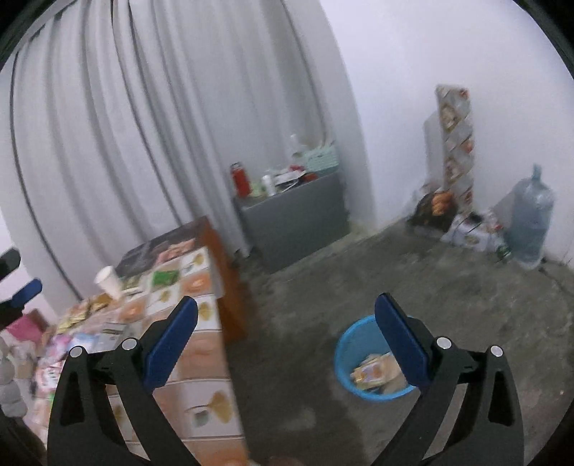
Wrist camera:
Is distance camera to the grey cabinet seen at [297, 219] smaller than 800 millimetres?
nope

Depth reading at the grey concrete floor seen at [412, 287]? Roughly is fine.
840 millimetres

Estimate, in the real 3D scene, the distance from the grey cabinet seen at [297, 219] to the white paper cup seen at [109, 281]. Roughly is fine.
912 millimetres

